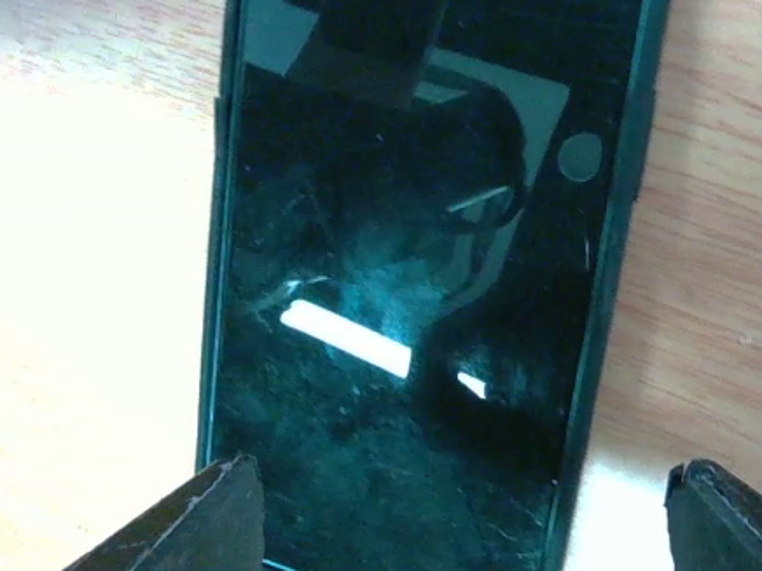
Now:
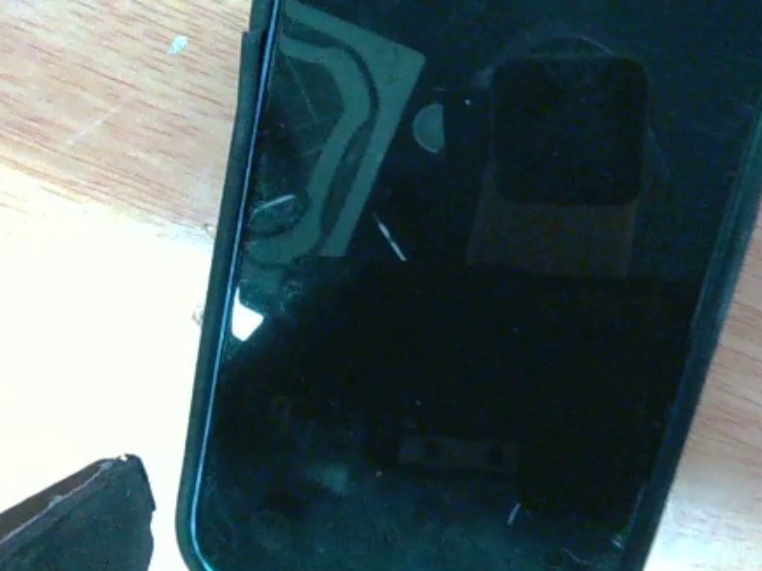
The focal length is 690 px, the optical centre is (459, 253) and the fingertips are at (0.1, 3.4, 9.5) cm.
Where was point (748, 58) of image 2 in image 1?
[606, 80]
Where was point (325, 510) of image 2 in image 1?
[301, 486]
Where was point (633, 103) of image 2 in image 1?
[510, 137]
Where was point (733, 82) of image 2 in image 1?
[597, 99]
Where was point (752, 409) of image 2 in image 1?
[675, 401]
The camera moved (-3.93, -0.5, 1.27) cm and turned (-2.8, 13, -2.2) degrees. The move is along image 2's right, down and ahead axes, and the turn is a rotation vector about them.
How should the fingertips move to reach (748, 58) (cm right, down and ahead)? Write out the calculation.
Same point in image 1: (606, 80)
Lens distortion: small
With the camera's turn undone = (606, 80) rotated by (2.8, -13, 2.2) degrees = (455, 51)
Parallax in x = 455 - 748 = -293 px
Pixels from centre = 455 - 459 = -4 px
Depth = (focal length · move right - pixels from centre · move ahead) / parallax = (690 · (-3.93) - (-4) · 1.27) / (-293) = (-2711.7 - (-5.08)) / (-293) = -2706.62 / (-293) = 9.2 cm
Right of the camera = (x - centre x) · depth / focal length = (748 - 459) · 9.2 / 690 = 3.9 cm
Down from the camera = (y - centre y) · depth / focal length = (58 - 253) · 9.2 / 690 = -2.6 cm
Offset = (right, down, depth) - fingertips = (3.9, -2.6, 9.2) - (0.1, 3.4, 9.5) = (3.8, -6.0, -0.3) cm
Between the fingers? no
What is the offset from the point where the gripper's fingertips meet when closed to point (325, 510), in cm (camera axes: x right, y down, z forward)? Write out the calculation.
Same point in image 1: (301, 486)
Lens distortion: small
With the camera's turn undone = (301, 486) rotated by (2.8, -13, 2.2) degrees = (119, 457)
Parallax in x = 119 - 325 = -206 px
Pixels from centre = 119 - 459 = -340 px
Depth = (focal length · move right - pixels from centre · move ahead) / parallax = (690 · (-3.93) - (-340) · 1.27) / (-206) = (-2711.7 - (-431.8)) / (-206) = -2279.9 / (-206) = 11.1 cm
Right of the camera = (x - centre x) · depth / focal length = (325 - 459) · 11.1 / 690 = -2.2 cm
Down from the camera = (y - centre y) · depth / focal length = (510 - 253) · 11.1 / 690 = 4.1 cm
Offset = (right, down, depth) - fingertips = (-2.2, 4.1, 11.1) - (0.1, 3.4, 9.5) = (-2.3, 0.7, 1.6) cm
Between the fingers? maybe
